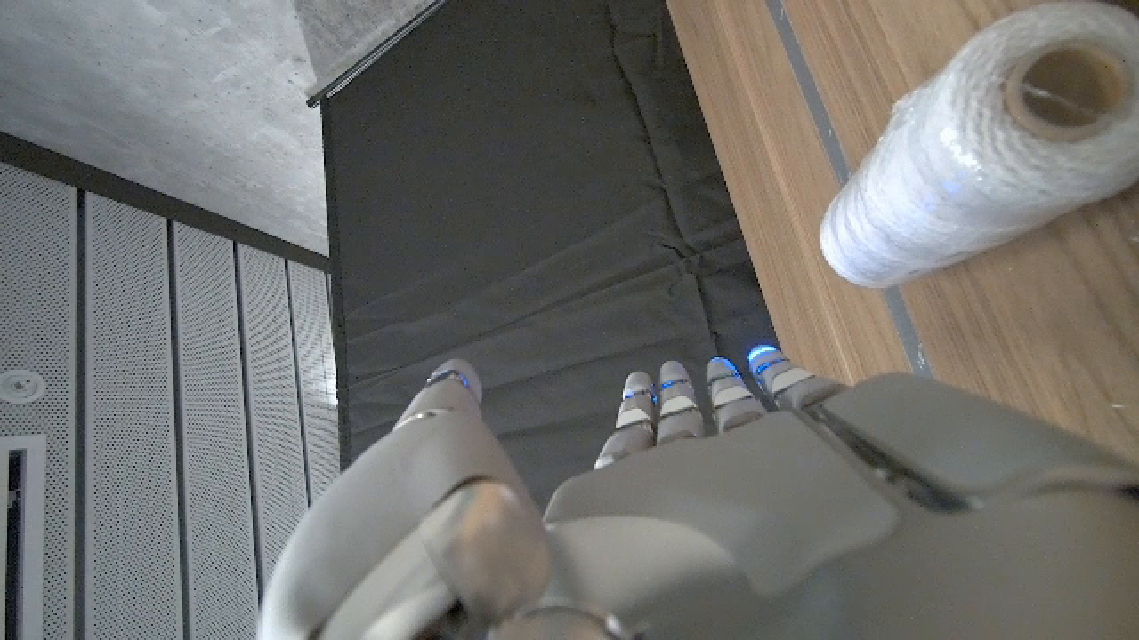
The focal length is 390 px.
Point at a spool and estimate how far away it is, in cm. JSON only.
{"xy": [970, 164], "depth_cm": 10.1}
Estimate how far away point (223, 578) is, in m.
1.198
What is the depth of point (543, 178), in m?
0.744
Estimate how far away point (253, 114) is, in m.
1.091
